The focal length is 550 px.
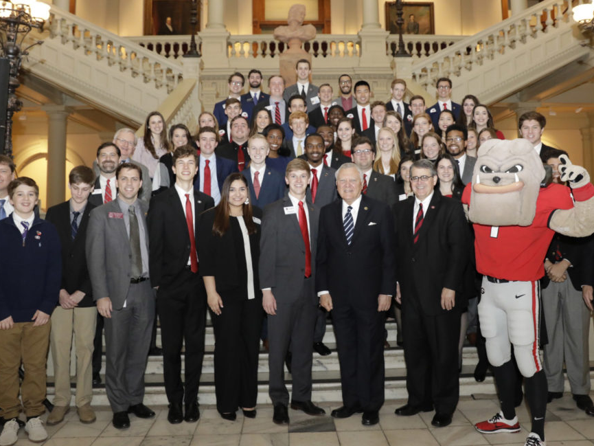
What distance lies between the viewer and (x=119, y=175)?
15.1 feet

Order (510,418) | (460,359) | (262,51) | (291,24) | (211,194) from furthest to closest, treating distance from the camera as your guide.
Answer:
(262,51)
(291,24)
(211,194)
(460,359)
(510,418)

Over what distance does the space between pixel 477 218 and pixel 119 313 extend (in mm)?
2879

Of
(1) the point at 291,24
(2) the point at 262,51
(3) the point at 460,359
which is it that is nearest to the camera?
(3) the point at 460,359

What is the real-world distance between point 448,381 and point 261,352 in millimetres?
1946

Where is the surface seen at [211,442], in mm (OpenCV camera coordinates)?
(-628, 1622, 4086)

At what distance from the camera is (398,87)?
7.95m

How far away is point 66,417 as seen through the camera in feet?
15.4

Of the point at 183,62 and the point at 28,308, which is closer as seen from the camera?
the point at 28,308

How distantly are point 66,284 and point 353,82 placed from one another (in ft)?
30.3

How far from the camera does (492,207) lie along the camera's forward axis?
355 centimetres

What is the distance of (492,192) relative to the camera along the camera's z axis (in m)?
3.55

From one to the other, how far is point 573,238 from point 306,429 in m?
2.66

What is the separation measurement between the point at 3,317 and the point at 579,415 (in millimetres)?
4613

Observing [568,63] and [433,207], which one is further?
[568,63]

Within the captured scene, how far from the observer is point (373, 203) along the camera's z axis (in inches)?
177

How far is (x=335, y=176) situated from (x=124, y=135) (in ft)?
7.33

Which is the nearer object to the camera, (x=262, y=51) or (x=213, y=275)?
(x=213, y=275)

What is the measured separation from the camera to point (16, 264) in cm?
427

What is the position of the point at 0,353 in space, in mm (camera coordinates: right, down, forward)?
(-2266, 997, 4269)

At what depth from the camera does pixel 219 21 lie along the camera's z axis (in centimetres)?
1319

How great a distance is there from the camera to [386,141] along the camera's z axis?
19.7 ft

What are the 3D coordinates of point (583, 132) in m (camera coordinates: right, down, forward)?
(9.14, -2.89, 17.40)
